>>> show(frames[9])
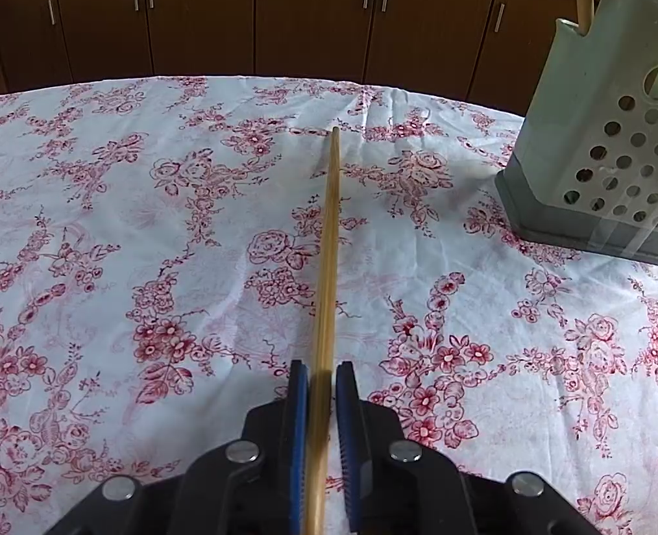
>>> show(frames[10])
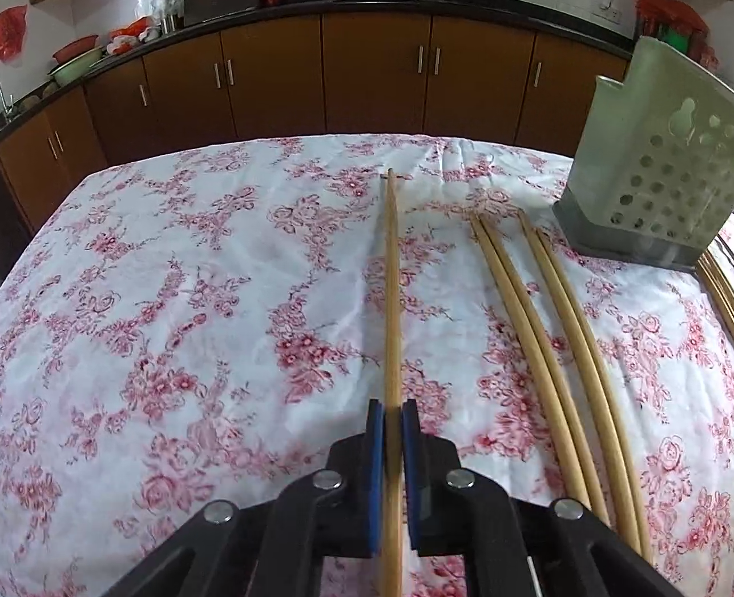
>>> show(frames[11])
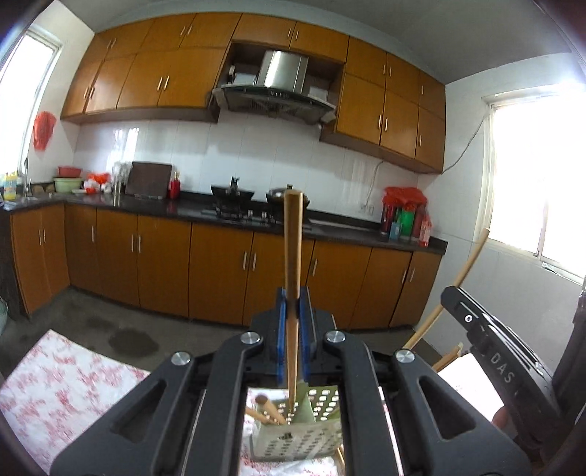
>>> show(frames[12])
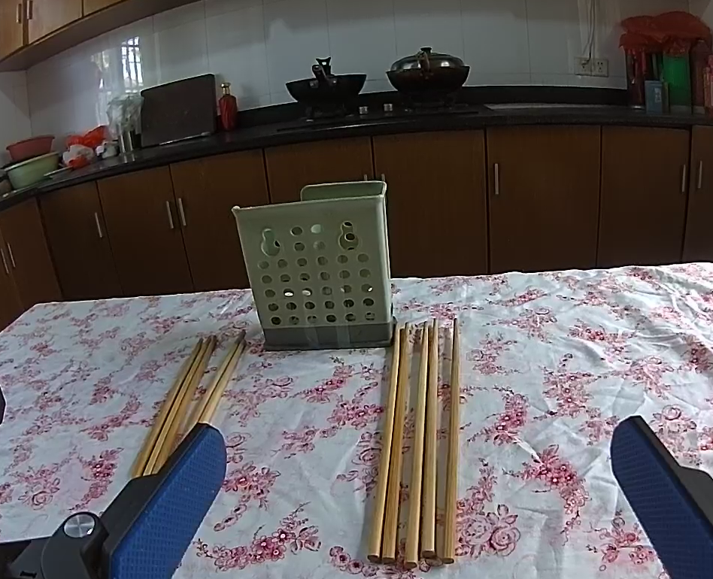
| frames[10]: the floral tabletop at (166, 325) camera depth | 15.4 centimeters |
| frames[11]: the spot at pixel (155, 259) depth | 121.1 centimeters |
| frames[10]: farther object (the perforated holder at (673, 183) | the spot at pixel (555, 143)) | The spot at pixel (555, 143) |
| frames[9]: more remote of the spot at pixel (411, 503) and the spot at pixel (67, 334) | The spot at pixel (67, 334) |
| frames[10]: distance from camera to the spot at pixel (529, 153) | 27.9 centimeters |
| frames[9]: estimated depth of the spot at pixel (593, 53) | 11.8 centimeters |
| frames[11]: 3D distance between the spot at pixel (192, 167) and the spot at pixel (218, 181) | 26.0 centimeters |
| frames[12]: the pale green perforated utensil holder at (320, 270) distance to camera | 39.9 centimeters |
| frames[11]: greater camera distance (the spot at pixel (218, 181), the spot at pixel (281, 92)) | The spot at pixel (218, 181) |
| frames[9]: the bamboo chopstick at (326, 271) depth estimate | 15.3 centimeters |
